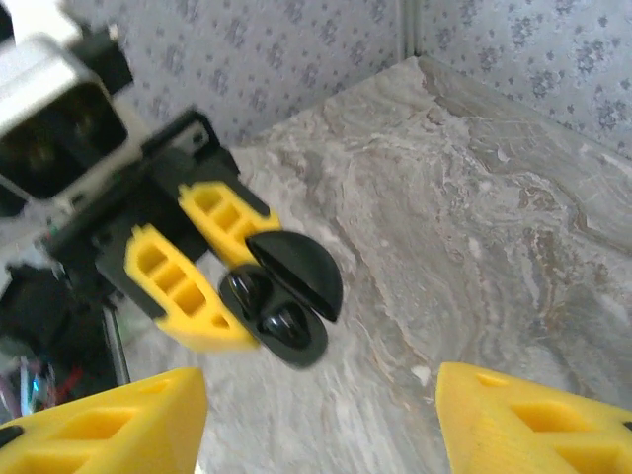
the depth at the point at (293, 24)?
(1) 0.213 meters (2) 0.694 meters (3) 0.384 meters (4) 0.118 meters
(2) 0.694 meters

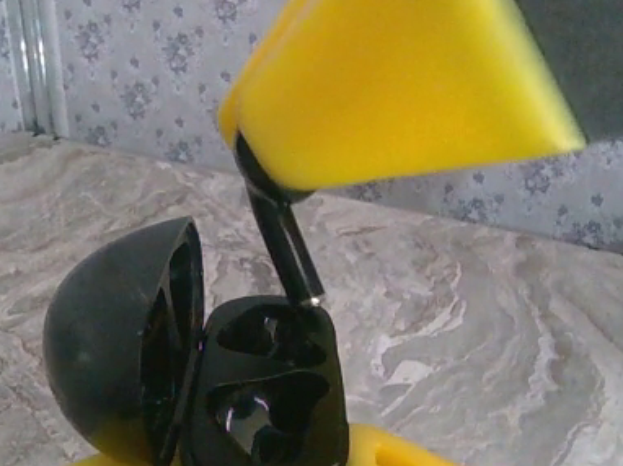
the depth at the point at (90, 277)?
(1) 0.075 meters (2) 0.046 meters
(1) 0.075 meters

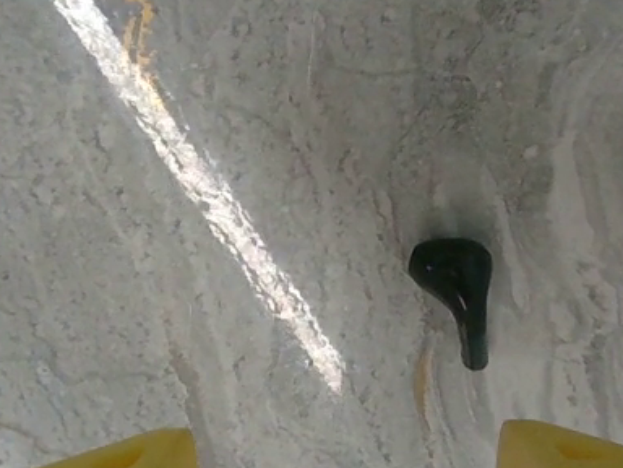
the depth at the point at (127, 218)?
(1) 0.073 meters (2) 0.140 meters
(2) 0.140 meters

